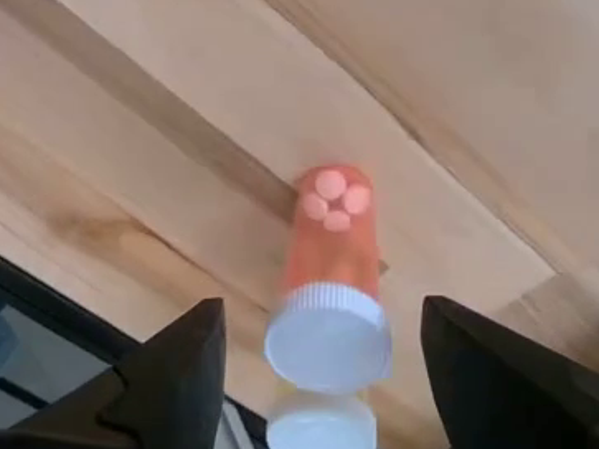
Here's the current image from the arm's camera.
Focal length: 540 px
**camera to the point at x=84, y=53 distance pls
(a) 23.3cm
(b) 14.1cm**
b

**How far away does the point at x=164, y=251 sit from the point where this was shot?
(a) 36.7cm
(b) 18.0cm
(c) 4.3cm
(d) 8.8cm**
b

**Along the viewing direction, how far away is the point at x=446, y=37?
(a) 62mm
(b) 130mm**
b

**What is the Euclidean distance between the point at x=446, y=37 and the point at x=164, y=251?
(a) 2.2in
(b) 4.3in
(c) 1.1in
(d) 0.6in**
b

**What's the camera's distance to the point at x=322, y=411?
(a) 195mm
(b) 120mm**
b

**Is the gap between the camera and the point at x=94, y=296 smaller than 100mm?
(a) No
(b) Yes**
a

